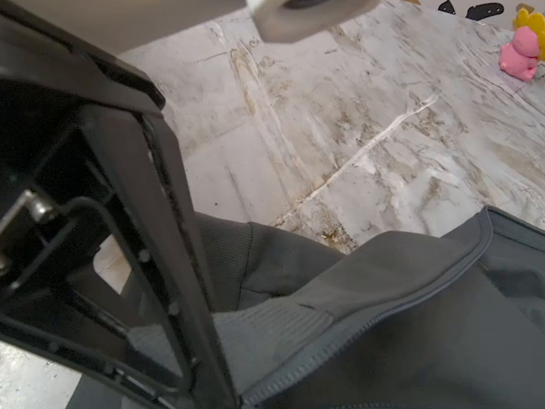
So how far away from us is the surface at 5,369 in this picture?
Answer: ~7.0 inches
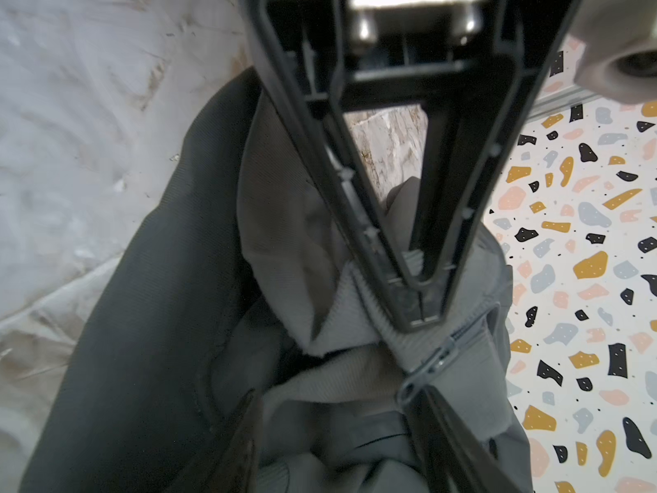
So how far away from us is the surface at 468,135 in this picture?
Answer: ~2.7 inches
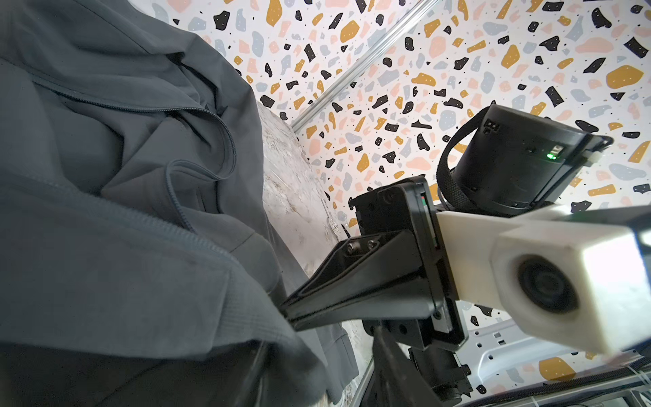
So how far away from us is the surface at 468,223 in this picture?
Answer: ~4.6 inches
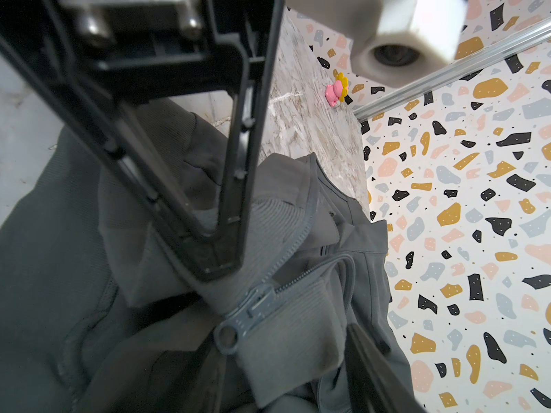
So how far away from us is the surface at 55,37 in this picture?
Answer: ~2.0 inches
